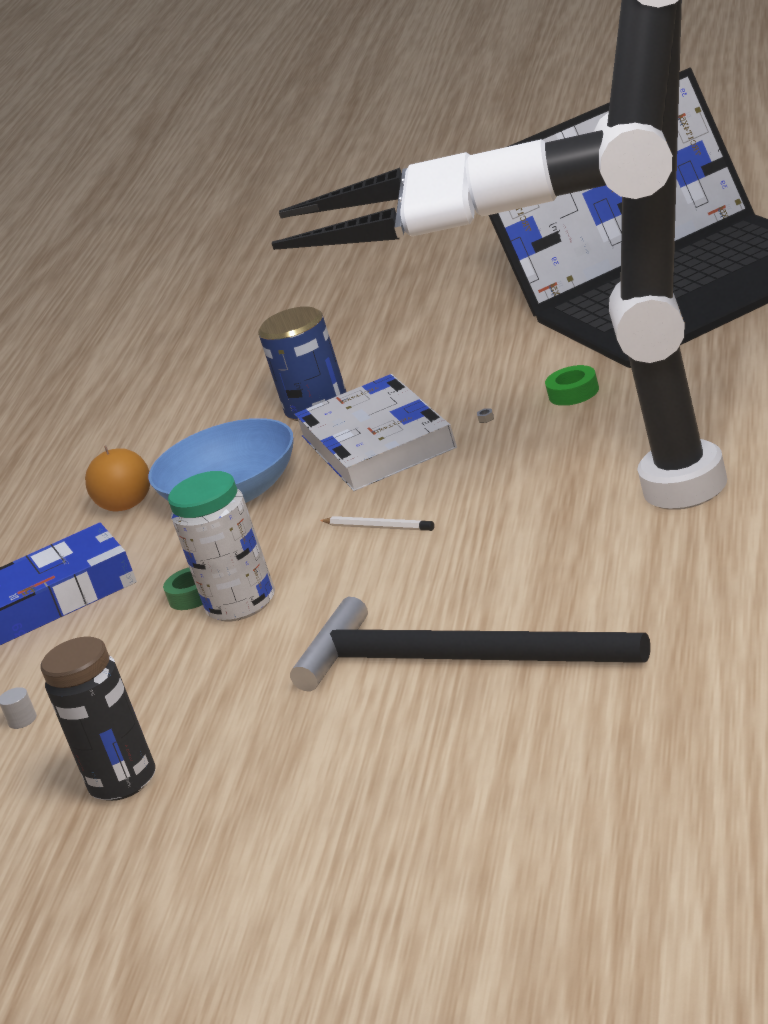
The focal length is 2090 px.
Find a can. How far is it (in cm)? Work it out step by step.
Location: (301, 359)
Opposite edges: (285, 310), (316, 404)
Apparent size = sqrt((316 - 285)^2 + (404 - 310)^2) = 99 px
Actual size: about 11.1 cm
Depth = focal length * actual size / apparent size = 2090 * 11.1 / 99 = 234.3 cm
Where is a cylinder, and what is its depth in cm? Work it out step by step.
Location: (17, 708)
Opposite edges: (10, 690), (25, 726)
Apparent size = sqrt((25 - 10)^2 + (726 - 690)^2) = 39 px
Actual size: about 3.6 cm
Depth = focal length * actual size / apparent size = 2090 * 3.6 / 39 = 192.9 cm
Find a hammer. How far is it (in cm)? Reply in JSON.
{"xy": [456, 645], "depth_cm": 180.2}
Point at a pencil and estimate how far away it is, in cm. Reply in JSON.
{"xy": [380, 523], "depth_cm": 206.2}
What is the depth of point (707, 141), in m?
2.463
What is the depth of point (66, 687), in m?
1.716
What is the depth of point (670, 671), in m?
1.716
